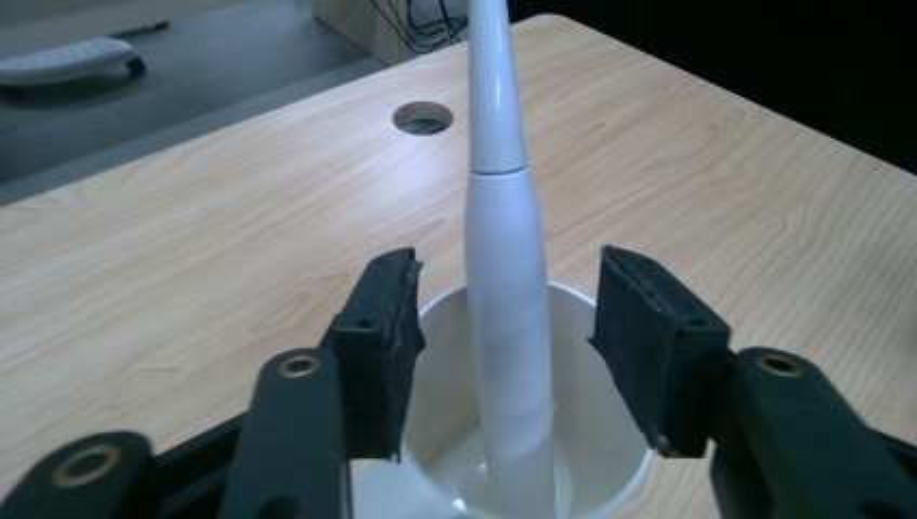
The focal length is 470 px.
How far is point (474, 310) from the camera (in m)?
0.134
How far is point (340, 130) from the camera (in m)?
0.370
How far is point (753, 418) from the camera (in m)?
0.060
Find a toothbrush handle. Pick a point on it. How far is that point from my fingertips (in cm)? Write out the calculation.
Where the fingertips would meet: pixel (498, 291), depth ~ 11.4 cm
Toothbrush handle: pixel (504, 325), depth ~ 13.0 cm
Forward = object depth - fingertip depth = 13.0 - 11.4 = 1.6 cm
Right of the fingertips ~ 0.3 cm
Down from the fingertips ~ 1.1 cm
Total distance = sqrt(forward**2 + right**2 + down**2) = sqrt(1.6**2 + 0.3**2 + 1.1**2) = 2.0 cm
